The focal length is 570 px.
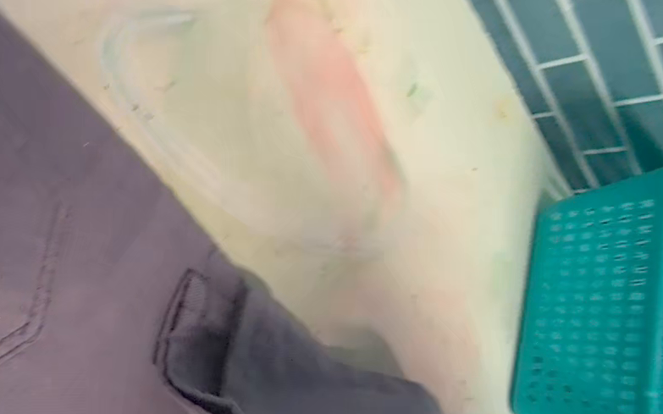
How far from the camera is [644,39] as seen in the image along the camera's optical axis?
1.913ft

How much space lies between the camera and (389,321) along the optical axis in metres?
0.447

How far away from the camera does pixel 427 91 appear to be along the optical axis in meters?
0.505

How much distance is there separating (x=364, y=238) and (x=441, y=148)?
127 mm

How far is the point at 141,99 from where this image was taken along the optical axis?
271 millimetres

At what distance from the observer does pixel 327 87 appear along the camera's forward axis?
0.397m

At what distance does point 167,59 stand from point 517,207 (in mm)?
431

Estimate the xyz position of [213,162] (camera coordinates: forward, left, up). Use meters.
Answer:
(0.309, 0.064, 0.022)

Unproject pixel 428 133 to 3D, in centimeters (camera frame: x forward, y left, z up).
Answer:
(50.3, -6.6, 5.3)

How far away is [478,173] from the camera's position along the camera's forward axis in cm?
57.2

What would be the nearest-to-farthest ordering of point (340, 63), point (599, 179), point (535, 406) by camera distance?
point (340, 63)
point (535, 406)
point (599, 179)

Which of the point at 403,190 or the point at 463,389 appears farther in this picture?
the point at 463,389

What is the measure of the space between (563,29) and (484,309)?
0.757 ft

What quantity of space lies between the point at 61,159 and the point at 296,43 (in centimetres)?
18.5

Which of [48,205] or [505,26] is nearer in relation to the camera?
[48,205]

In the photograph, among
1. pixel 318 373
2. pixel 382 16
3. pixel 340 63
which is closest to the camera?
pixel 318 373

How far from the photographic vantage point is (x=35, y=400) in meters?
0.215

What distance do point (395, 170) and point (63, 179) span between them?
0.276 metres

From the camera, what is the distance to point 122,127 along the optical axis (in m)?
0.260

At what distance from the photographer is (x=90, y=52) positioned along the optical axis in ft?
0.813

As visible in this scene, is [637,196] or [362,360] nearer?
[362,360]

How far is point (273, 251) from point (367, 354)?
118 mm

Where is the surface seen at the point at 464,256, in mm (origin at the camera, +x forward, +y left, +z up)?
(544, -100, -40)
